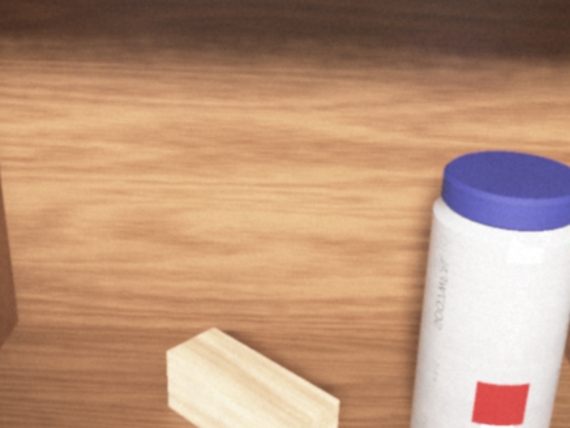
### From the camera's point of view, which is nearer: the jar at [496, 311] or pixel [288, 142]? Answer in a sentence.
Weighing the jar at [496, 311] against pixel [288, 142] for camera distance, the nearer is the jar at [496, 311].

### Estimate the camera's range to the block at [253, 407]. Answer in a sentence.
From the lens, the block at [253, 407] is about 38.9 cm away.

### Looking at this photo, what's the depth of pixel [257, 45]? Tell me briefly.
From the lens, pixel [257, 45] is about 43.9 cm away.

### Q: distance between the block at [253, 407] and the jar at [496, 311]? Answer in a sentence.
The distance of the block at [253, 407] from the jar at [496, 311] is about 12.2 cm.

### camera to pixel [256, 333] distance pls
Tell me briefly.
The distance from the camera to pixel [256, 333] is 51.2 cm.

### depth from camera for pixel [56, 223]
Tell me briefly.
The camera depth at pixel [56, 223] is 48.8 cm.

